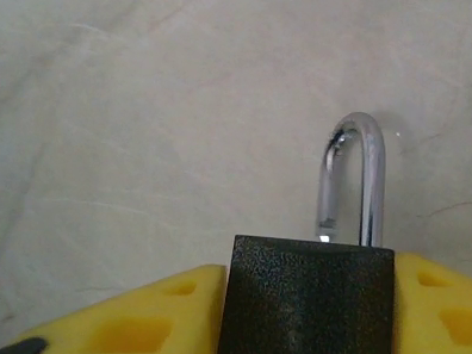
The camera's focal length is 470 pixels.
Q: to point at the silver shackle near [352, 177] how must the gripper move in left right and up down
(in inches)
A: right 0.5 inches; up 0.2 inches
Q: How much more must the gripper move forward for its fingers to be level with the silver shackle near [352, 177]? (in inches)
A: 1.2 inches
